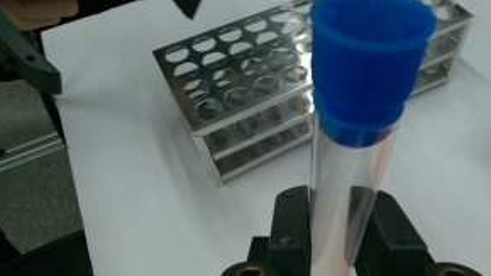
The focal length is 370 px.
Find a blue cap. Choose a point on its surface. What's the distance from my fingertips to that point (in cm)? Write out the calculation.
Where the fingertips would meet: at (323, 216), depth ≈ 11.2 cm
Blue cap: at (373, 24), depth ≈ 4.4 cm
Ahead = object depth − fingertip depth = 4.4 − 11.2 = -6.8 cm
Right of the fingertips ≈ 0.1 cm
Down from the fingertips ≈ -2.8 cm
Straight-line distance = √(ahead² + right² + down²) = √((-6.8)² + 0.1² + (-2.8)²) = 7.4 cm
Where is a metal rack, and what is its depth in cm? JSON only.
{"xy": [236, 68], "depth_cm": 28.1}
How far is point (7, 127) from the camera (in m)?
1.351
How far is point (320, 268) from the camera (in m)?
0.088
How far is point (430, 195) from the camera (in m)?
0.295
